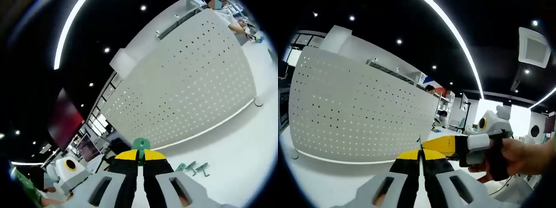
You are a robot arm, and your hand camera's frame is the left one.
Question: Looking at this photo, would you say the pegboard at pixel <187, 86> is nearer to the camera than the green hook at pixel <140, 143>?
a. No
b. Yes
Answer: a.

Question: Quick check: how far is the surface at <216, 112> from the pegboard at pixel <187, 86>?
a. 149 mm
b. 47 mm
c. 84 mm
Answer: a.

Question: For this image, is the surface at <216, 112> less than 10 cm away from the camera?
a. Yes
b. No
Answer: b.

